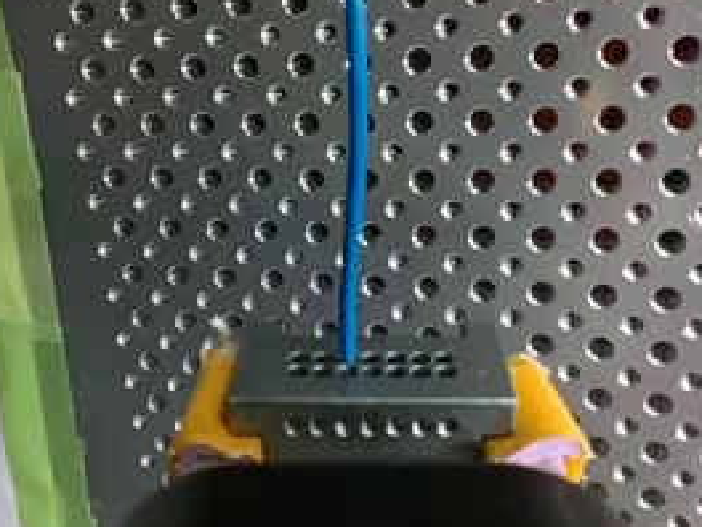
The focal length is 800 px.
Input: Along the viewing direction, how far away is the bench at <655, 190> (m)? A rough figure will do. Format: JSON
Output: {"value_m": 0.25}
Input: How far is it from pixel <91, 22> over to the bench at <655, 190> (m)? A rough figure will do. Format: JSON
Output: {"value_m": 0.20}
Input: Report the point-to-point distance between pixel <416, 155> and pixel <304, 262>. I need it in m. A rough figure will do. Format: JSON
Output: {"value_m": 0.06}
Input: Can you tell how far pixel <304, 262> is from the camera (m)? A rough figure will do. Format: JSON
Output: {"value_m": 0.30}
